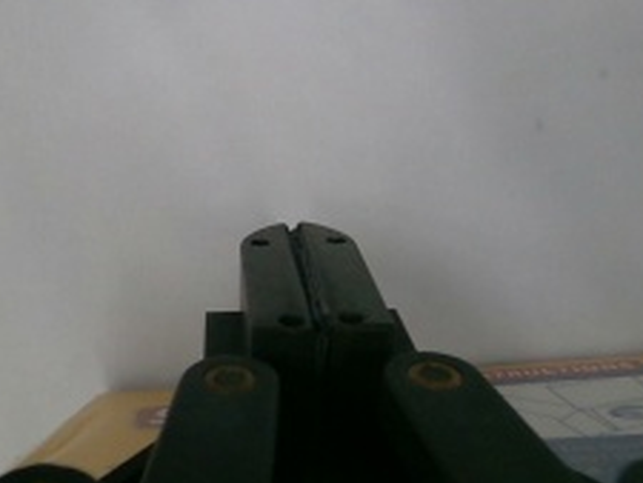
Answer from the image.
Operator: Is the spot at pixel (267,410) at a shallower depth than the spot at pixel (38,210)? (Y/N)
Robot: Y
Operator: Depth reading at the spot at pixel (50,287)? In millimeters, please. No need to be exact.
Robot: 147 millimeters
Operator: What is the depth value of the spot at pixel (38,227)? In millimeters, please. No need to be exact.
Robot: 145 millimeters
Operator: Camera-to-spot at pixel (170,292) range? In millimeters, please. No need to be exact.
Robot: 146 millimeters
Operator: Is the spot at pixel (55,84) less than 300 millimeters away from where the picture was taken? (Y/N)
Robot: Y
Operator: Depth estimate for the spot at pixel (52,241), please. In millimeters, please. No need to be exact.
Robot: 145 millimeters
